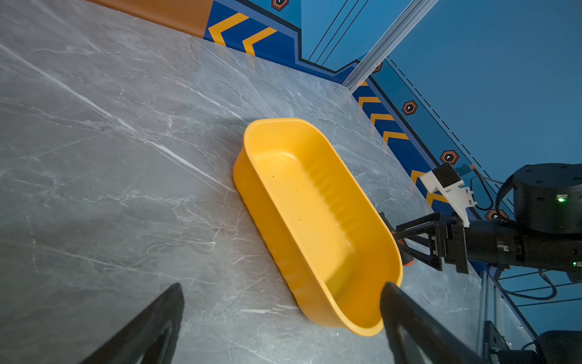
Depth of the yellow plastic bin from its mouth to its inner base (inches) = 2.5
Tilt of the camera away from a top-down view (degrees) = 49
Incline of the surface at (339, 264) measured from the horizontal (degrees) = 1
